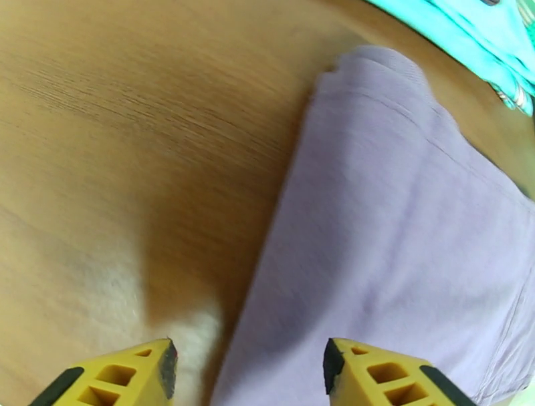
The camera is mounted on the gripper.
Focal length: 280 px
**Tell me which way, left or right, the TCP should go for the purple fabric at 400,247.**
right

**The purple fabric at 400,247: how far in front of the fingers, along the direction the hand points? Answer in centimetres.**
4.4 centimetres

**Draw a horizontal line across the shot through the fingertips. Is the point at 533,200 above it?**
yes

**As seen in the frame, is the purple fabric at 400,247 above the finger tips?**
yes

